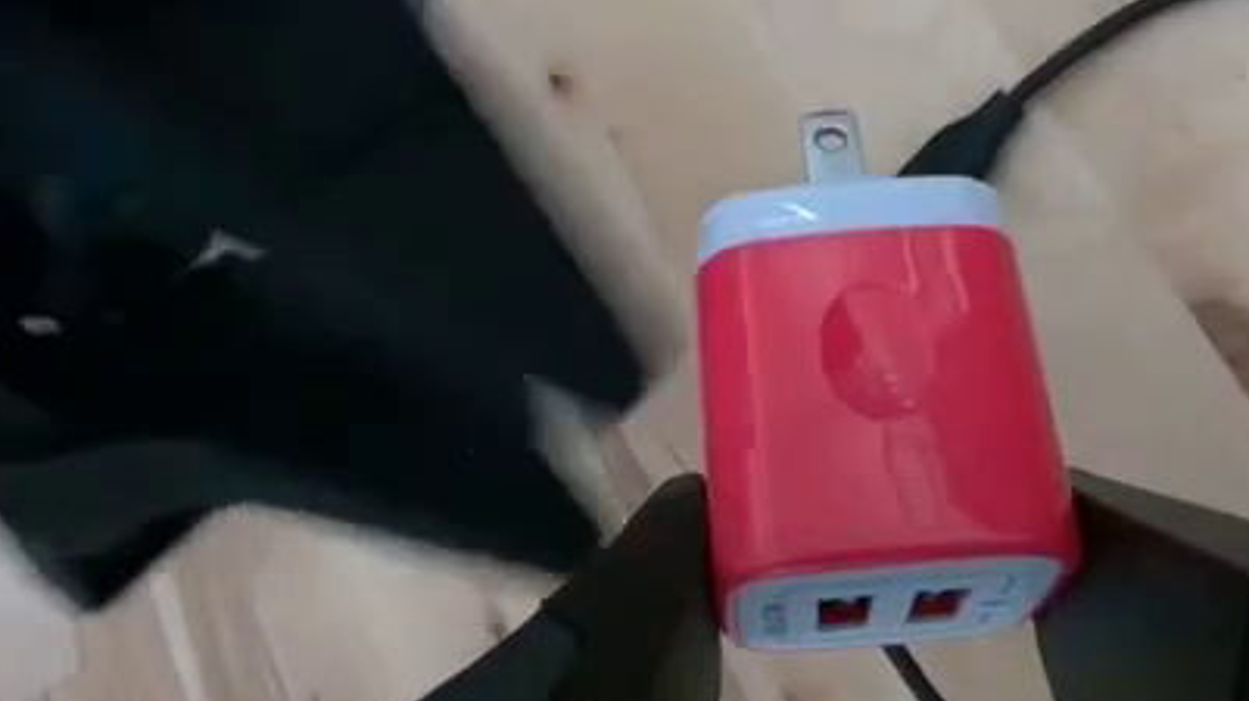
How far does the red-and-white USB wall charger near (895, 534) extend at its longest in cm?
Looks like 4.2 centimeters.

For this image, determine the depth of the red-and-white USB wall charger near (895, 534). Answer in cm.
It's roughly 8.2 centimeters from the lens.

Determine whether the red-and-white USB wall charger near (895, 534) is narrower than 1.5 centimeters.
No.

